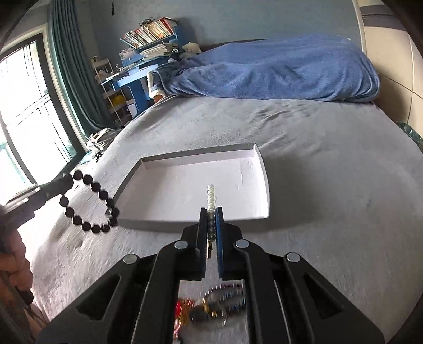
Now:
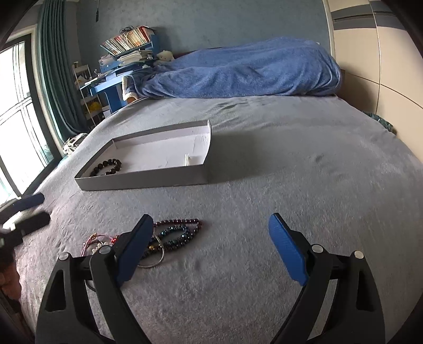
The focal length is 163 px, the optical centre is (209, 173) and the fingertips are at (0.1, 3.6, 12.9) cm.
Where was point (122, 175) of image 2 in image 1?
[167, 225]
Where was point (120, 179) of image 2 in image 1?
[165, 227]
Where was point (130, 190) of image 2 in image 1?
[177, 236]
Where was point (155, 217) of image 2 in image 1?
[213, 280]
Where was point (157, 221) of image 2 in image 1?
[216, 285]
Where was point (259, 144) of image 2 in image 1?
[314, 177]
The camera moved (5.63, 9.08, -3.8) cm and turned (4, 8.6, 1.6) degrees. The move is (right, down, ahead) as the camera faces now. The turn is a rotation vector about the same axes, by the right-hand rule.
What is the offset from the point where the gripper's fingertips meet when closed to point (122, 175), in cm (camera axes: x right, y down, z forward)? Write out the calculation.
Match in image 1: (167, 225)
Lens distortion: significant, but it mostly cancels in the depth
Without the rotation = (167, 225) rotated by (-4, -8.6, -1.6) degrees = (140, 243)
Parallax in y = 243 - 175 = 68 px
Pixels from centre = 243 - 173 = 70 px
Depth = (focal length × move down - pixels from centre × move ahead) / parallax = (163 × 9.08 - 70 × (-3.8)) / 68 = (1480.04 - (-266)) / 68 = 1746.04 / 68 = 25.7 cm
Right of the camera ≈ -15.4 cm
Down from the camera ≈ 0.4 cm
From the fingertips = (right, down, depth) - fingertips = (-15.4, 0.4, 25.7) - (0.1, 3.6, 12.9) = (-15.5, -3.2, 12.8) cm
If I closed now, would that point be between the fingertips? no
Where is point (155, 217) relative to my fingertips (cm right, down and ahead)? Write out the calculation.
Match in image 1: (213, 280)
Lens distortion: too large to triangulate
Depth ≈ 21.1 cm
Right of the camera ≈ -7.5 cm
Down from the camera ≈ 6.1 cm
From the fingertips = (right, down, depth) - fingertips = (-7.5, 6.1, 21.1) - (0.1, 3.6, 12.9) = (-7.6, 2.5, 8.2) cm
If I closed now, would that point be between the fingertips? no
